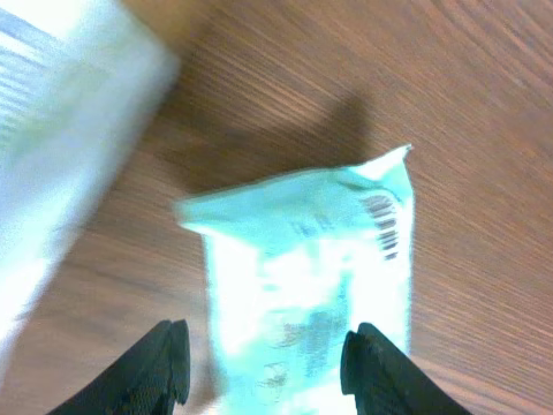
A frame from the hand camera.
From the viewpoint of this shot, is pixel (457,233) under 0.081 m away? No
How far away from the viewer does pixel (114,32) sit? ~0.111 m
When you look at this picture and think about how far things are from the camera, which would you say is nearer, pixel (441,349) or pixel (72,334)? Pixel (72,334)
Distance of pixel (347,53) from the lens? ~0.139 m
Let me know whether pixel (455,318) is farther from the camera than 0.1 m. Yes
